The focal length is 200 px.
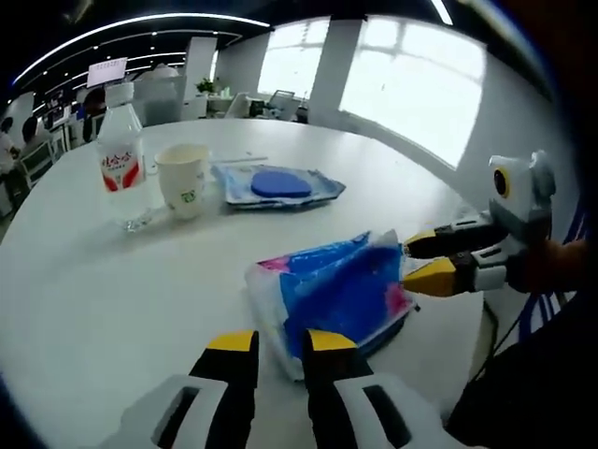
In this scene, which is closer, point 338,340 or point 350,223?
point 338,340

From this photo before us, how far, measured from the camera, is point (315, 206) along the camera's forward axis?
297mm

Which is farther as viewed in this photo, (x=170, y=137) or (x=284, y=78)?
(x=284, y=78)

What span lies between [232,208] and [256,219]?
0.136ft

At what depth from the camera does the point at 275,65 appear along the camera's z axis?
2.878 m

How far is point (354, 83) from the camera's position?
6.592 ft

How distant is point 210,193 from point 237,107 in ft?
6.495

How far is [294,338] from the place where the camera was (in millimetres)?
108

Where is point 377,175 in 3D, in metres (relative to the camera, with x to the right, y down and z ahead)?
(0.217, -0.156, 0.456)

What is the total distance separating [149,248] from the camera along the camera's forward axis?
188mm

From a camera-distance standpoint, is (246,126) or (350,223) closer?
(350,223)

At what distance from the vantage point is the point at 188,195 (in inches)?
8.13

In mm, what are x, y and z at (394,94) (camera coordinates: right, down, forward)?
(1217, -1684, 1657)

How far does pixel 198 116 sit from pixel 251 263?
2.887 meters

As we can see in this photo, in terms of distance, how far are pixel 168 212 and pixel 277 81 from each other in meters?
4.130

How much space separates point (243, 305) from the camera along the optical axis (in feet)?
0.543

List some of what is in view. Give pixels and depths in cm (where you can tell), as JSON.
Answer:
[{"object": "bottle", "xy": [121, 159]}, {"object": "tissue pack", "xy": [341, 296], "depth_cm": 12.5}, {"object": "paper cup", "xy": [182, 180], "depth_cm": 19.1}, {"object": "flat wipes pack", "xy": [277, 184], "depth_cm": 29.9}, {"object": "white table", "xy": [112, 300]}]

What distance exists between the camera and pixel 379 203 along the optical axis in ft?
1.124
